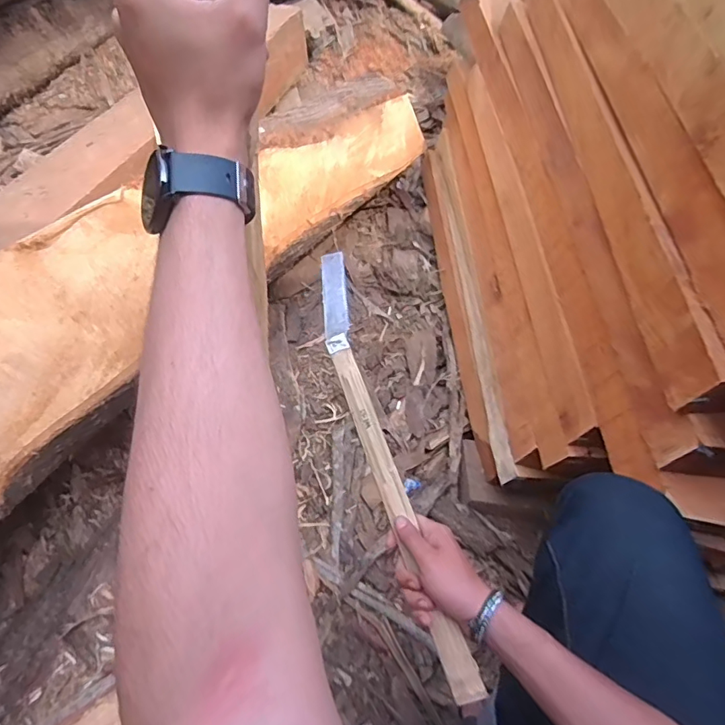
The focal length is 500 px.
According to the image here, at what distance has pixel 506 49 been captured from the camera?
1081mm

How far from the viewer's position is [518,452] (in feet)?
2.82

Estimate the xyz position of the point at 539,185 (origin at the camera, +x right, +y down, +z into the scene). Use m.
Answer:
(0.304, -0.313, 0.895)

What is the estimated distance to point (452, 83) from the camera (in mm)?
1318

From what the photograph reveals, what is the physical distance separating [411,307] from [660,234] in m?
0.65

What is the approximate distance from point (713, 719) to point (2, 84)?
167.2cm

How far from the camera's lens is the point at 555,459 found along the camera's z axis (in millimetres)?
779

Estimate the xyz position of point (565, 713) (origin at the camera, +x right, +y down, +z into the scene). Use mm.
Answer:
(161, 284, 448)

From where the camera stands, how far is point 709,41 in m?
0.62

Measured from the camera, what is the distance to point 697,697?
471mm

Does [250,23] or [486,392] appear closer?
[250,23]

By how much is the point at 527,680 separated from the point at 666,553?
0.581ft

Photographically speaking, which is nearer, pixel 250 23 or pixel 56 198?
pixel 250 23

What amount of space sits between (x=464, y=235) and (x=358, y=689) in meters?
0.90

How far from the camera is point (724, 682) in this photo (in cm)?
48.0

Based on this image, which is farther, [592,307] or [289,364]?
[289,364]

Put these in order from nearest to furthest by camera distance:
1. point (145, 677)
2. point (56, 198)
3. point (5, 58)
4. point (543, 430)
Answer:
point (145, 677)
point (543, 430)
point (56, 198)
point (5, 58)

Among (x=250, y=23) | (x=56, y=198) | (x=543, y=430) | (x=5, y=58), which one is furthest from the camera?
(x=5, y=58)

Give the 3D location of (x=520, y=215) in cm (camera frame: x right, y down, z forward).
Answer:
(28.6, -27.4, 94.0)

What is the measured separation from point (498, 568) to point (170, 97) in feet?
3.04

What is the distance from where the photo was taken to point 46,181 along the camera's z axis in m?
0.97

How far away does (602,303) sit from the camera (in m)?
0.71

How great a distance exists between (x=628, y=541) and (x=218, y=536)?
455 mm
